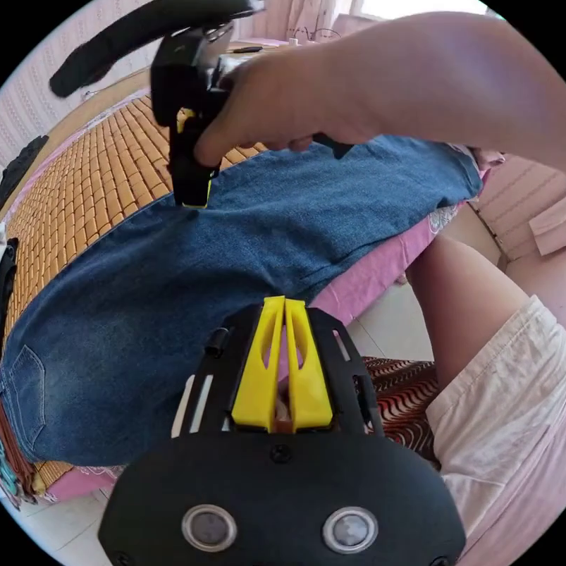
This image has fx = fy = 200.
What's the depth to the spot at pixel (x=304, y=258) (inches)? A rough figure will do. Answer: The depth is 8in.
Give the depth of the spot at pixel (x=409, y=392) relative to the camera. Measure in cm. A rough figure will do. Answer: I'd estimate 26cm.
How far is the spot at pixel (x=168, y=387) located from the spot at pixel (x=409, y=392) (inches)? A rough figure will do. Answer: roughly 14in
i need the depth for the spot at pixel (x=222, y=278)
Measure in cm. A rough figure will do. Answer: It's roughly 18cm from the lens.
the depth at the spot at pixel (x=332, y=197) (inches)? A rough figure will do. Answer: I'd say 9in.
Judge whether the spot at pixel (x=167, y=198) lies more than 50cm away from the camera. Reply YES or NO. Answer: NO
